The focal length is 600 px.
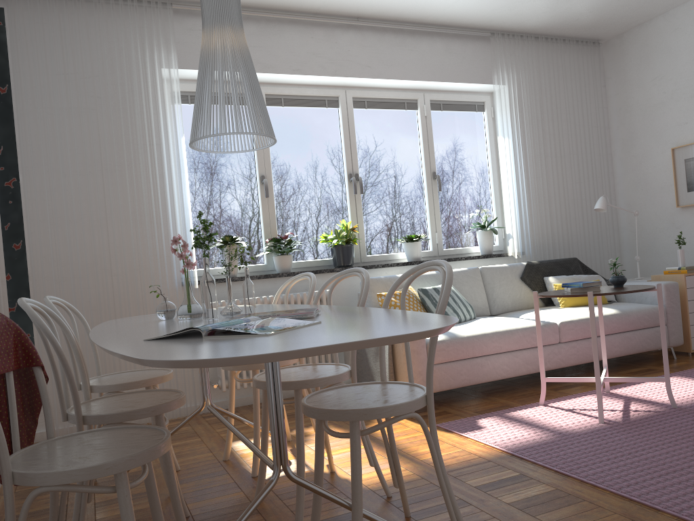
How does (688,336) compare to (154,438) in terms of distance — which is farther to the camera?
(688,336)

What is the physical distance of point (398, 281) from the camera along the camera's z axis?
7.01ft

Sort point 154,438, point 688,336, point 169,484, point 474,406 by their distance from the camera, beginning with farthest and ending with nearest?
point 688,336 → point 474,406 → point 169,484 → point 154,438

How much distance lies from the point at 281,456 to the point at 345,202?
3.52 m

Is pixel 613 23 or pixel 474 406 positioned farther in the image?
pixel 613 23

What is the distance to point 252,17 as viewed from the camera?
4509 millimetres

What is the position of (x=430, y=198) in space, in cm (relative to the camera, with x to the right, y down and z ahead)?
(74, -64, 532)

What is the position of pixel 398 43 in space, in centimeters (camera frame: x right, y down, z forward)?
(43, -189, 500)

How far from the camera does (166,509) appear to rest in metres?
2.48

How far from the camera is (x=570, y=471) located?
247cm

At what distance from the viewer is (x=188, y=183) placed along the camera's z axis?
13.8 ft

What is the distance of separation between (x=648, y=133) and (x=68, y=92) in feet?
16.0

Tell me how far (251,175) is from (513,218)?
2315 mm

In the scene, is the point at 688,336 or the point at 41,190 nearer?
the point at 41,190

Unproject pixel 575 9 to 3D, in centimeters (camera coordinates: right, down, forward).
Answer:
(191, -218, 503)

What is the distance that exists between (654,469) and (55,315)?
240cm

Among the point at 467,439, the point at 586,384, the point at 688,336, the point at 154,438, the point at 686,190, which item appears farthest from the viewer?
the point at 686,190

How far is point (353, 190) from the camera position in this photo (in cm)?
503

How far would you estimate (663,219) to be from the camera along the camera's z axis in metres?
5.46

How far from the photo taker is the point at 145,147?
13.4ft

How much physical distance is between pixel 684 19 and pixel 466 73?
6.16ft

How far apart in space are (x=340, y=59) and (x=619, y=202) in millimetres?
3104

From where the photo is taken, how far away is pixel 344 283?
15.5ft
